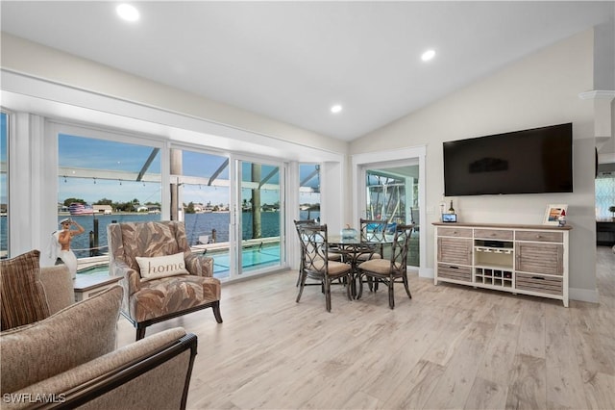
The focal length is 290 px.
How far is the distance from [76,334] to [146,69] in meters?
2.82

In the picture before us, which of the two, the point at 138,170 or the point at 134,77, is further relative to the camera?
the point at 138,170

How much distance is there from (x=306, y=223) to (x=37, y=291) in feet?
11.2

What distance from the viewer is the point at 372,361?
7.23 ft

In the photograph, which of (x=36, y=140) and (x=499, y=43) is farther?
(x=499, y=43)

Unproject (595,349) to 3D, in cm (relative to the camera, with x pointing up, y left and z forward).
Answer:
(-118, -235, 236)

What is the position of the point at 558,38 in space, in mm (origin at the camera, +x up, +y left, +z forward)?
(2060, -3105, 3566)

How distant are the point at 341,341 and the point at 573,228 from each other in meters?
3.30

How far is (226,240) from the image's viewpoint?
459cm

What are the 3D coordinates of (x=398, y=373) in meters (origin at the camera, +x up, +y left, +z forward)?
(-1.19, -0.64, 2.04)

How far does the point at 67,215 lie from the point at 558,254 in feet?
18.1

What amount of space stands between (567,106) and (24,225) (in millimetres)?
6160

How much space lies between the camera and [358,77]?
366cm

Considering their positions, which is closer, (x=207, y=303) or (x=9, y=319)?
(x=9, y=319)

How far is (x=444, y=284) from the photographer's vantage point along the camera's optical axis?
432 centimetres

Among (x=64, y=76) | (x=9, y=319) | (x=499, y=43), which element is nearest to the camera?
(x=9, y=319)

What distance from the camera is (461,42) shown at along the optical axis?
3264mm

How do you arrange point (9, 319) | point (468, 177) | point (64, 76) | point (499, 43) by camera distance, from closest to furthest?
point (9, 319)
point (64, 76)
point (499, 43)
point (468, 177)

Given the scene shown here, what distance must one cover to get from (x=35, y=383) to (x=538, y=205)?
16.0ft

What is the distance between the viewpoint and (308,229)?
3400mm

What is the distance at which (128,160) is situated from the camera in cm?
352

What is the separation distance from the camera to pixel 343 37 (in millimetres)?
2898

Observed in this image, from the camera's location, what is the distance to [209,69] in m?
3.02
